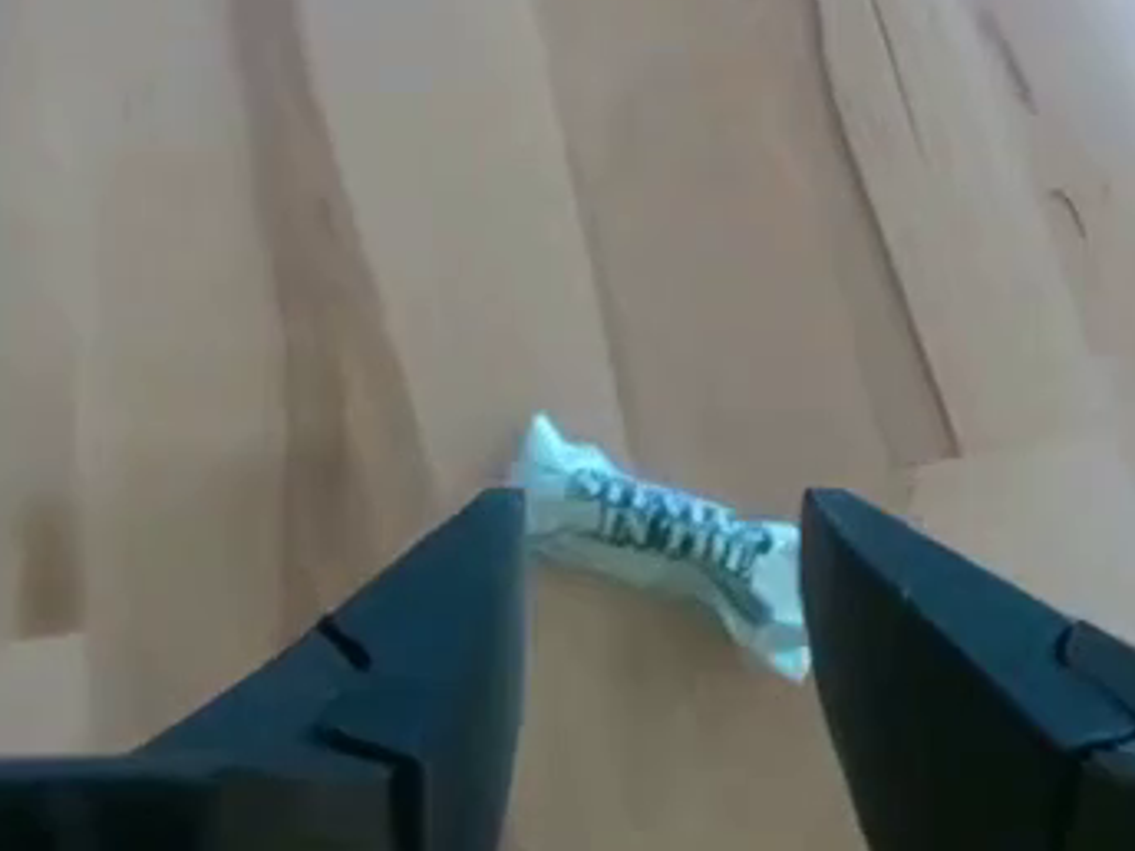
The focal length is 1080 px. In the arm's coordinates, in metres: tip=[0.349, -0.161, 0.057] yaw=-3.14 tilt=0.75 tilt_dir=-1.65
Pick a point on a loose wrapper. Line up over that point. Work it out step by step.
Loose wrapper: at (661, 542)
Where the gripper would land: (618, 644)
Offset right in the picture: about 0.005 m
Offset up in the picture: about 0.014 m
Picture right, in the arm's axes = (cos(yaw), sin(yaw)) = (cos(-3.14), sin(-3.14)) = (-1.000, -0.002)
Picture up, in the arm's axes = (-sin(yaw), cos(yaw)) = (0.002, -1.000)
Move = offset right * picture right + offset up * picture up = 0.005 * (-1.000, -0.002) + 0.014 * (0.002, -1.000) = (-0.005, -0.014) m
Goal = tip + move = (0.349, -0.161) + (-0.005, -0.014) = (0.344, -0.175) m
Distance to move = sqrt((-0.005)^2 + (-0.014)^2) = 0.015 m
Already lined up (within 0.02 m)? 0.015 < 0.02, so yes
